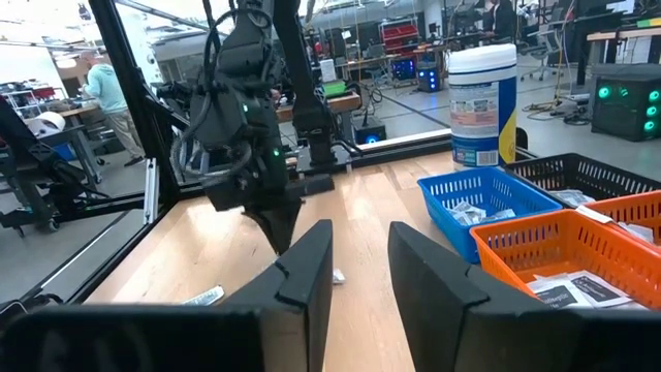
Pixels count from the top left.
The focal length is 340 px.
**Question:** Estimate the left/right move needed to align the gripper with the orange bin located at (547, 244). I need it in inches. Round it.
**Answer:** Right: 9 in

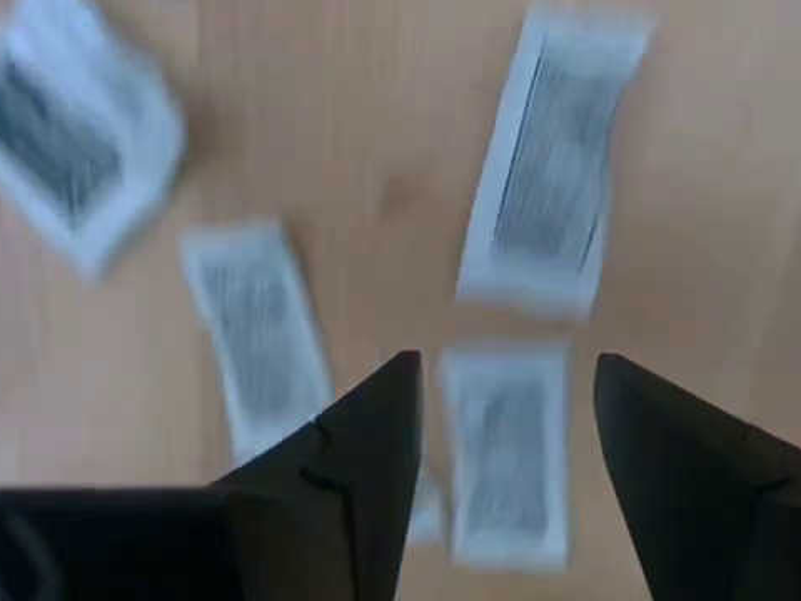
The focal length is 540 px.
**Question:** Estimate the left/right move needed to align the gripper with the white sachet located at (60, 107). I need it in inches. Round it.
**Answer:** Left: 4 in

